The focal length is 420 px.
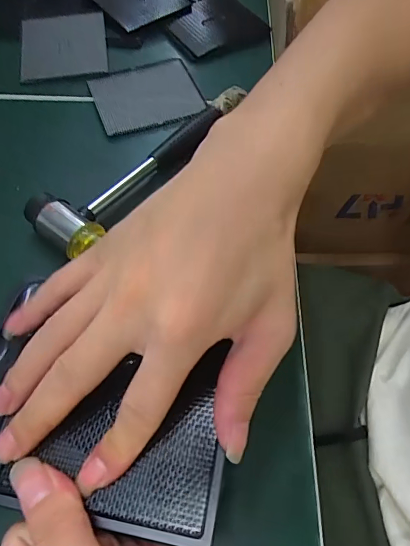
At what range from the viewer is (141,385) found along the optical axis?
7.00 inches

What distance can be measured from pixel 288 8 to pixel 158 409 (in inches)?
14.80

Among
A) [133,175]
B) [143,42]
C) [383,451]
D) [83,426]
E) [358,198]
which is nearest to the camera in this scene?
[83,426]

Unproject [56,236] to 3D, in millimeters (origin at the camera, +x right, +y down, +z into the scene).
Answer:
(-119, -29, 338)

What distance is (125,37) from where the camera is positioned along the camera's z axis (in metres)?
0.489

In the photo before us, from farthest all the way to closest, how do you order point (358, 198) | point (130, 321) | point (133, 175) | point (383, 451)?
point (358, 198), point (383, 451), point (133, 175), point (130, 321)

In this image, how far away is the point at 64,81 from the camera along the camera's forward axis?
0.456 meters

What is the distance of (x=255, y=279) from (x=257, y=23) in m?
0.453

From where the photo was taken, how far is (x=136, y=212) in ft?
0.696

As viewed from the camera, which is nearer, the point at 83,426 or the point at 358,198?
the point at 83,426

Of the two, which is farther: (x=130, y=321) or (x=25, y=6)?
(x=25, y=6)

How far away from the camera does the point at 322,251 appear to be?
0.690 metres

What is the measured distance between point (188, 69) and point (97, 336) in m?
0.391

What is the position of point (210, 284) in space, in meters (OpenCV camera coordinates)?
(0.002, 0.005, 0.172)

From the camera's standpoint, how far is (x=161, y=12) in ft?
1.639

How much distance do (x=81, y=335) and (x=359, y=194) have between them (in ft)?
1.615

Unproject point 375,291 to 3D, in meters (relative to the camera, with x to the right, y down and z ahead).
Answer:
(0.211, 0.022, 0.521)

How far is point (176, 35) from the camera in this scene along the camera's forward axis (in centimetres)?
49.2

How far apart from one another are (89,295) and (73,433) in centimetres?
7.0

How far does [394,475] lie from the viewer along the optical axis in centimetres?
38.5

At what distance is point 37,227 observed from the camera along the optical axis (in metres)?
0.347

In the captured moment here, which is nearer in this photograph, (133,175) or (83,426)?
(83,426)

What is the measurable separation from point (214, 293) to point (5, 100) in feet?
1.294
